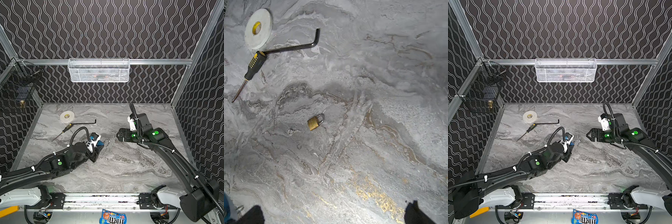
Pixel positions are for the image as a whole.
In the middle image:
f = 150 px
The hex key at pixel (294,48): how far above or below the gripper axis, as the wrist camera sees it?
In the gripper frame, the vertical correction needed to align with the hex key at pixel (294,48) is 84 millimetres up.
With 500 millimetres more along my pointing direction, would I still be short of the hex key at pixel (294,48)? Yes or no?
no
if the hand moves 400 millimetres straight ahead, does it still fall short of the small key at pixel (292,131)
Yes or no?
no
